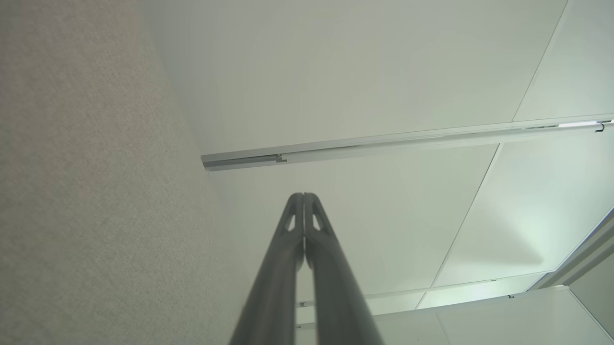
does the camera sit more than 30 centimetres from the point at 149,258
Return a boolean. False
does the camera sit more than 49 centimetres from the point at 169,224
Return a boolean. False
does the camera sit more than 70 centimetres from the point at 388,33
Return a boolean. False
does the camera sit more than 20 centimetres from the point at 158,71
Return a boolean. True
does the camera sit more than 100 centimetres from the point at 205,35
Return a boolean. False
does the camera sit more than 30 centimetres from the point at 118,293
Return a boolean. False
